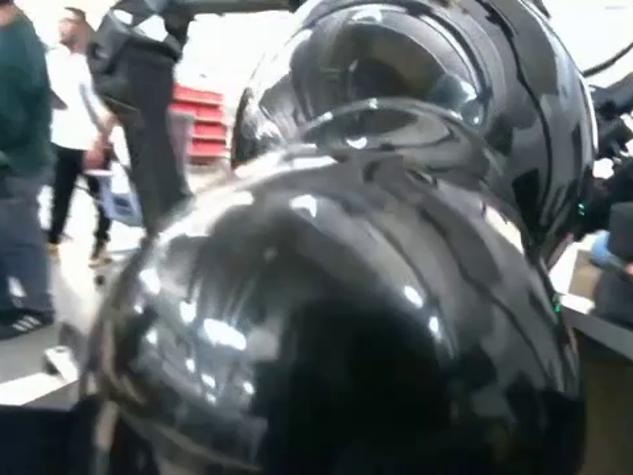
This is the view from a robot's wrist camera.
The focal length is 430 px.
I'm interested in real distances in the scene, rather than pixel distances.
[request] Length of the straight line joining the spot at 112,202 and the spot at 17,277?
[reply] 72 cm.
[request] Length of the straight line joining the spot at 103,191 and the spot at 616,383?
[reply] 303 cm.
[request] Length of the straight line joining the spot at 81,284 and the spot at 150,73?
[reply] 267 cm.
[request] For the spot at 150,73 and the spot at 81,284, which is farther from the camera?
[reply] The spot at 81,284.
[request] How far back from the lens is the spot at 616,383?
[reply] 7 cm.
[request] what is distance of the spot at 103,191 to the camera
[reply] 276 cm.
